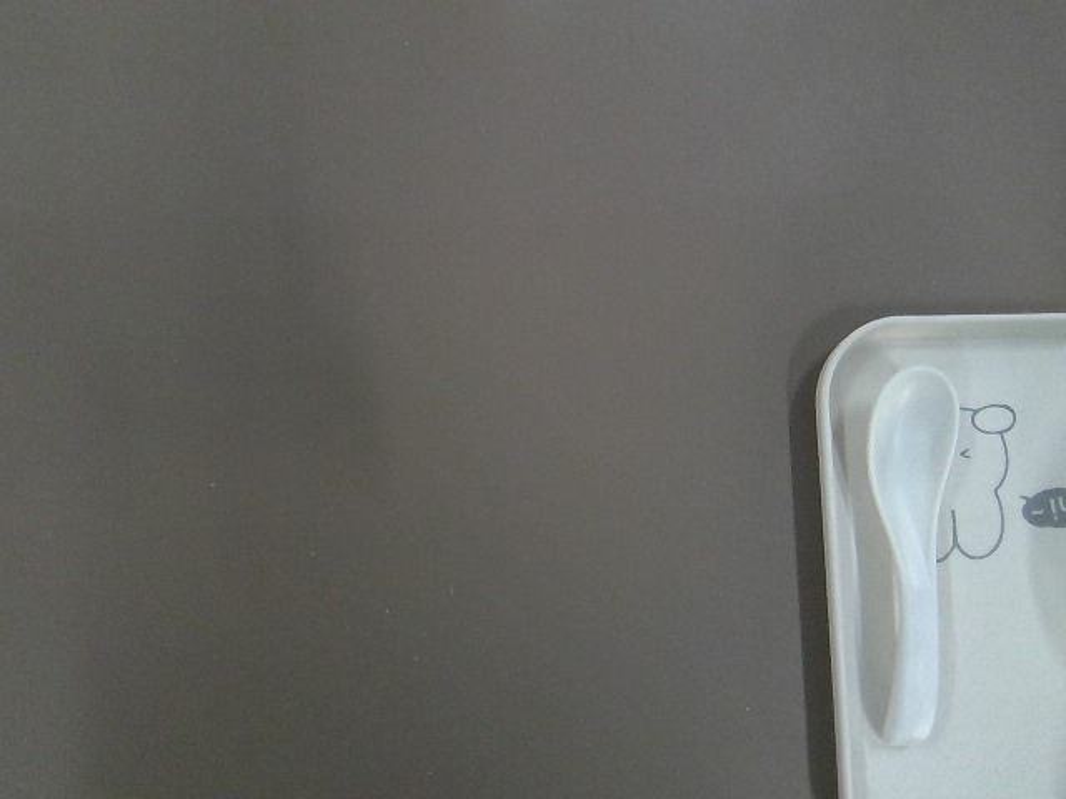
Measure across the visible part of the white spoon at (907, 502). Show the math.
Physical size ≈ 14.6 cm
Edges: (889, 743), (918, 366)
Size in pixels = √((918 − 889)² + (743 − 366)²) = 378 px
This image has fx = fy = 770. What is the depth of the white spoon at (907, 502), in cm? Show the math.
Depth = focal length × physical size ÷ size in pixels = 770 × 14.6 ÷ 378 = 29.7 cm
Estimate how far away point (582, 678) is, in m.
0.30
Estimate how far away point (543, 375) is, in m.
0.31
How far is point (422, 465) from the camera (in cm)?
30.0
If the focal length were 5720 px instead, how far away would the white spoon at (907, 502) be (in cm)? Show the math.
Depth = focal length × physical size ÷ size in pixels = 5720 × 14.6 ÷ 378 = 220.9 cm
